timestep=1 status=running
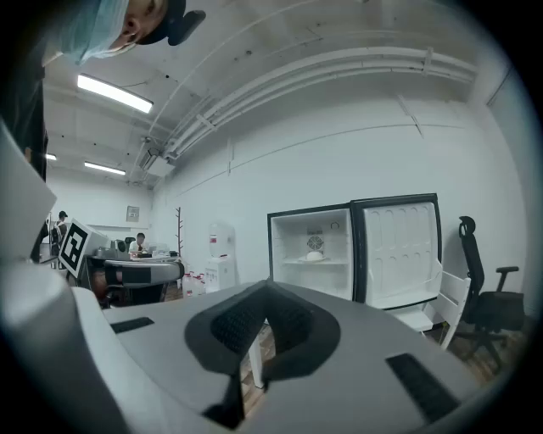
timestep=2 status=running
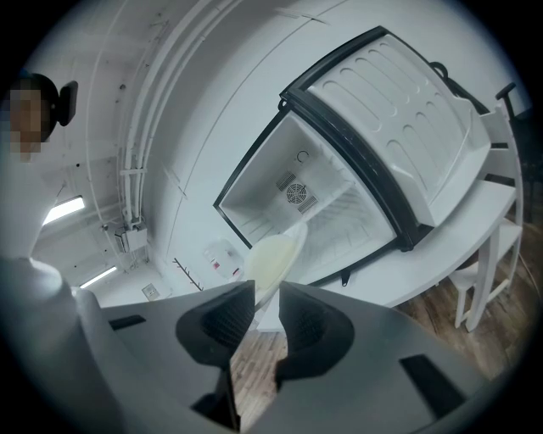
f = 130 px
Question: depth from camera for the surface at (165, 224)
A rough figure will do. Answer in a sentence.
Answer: The z-distance from the camera to the surface at (165, 224) is 200 centimeters.

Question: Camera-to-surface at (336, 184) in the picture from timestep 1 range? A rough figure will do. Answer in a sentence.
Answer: The surface at (336, 184) in the picture from timestep 1 appears at a camera distance of 112 centimeters.

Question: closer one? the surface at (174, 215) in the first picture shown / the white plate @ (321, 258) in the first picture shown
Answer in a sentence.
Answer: Between the surface at (174, 215) in the first picture shown and the white plate @ (321, 258) in the first picture shown, the lens is nearest to the white plate @ (321, 258) in the first picture shown.

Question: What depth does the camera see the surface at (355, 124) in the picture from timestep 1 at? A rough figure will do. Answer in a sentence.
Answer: The surface at (355, 124) in the picture from timestep 1 has a depth from the camera of 104 centimeters.

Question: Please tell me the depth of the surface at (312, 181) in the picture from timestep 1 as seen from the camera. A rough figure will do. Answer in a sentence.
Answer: Looking through the camera, the surface at (312, 181) in the picture from timestep 1 is about 123 centimeters away.

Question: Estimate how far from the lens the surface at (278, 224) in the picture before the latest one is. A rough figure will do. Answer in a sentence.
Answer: Along the camera's viewing axis, the surface at (278, 224) in the picture before the latest one is 71 centimeters out.

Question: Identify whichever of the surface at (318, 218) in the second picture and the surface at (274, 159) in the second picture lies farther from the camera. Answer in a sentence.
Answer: Of the surface at (318, 218) in the second picture and the surface at (274, 159) in the second picture, the one sitting further away is the surface at (318, 218) in the second picture.

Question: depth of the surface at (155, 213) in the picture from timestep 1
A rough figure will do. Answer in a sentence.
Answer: The surface at (155, 213) in the picture from timestep 1 has a depth from the camera of 329 centimeters.

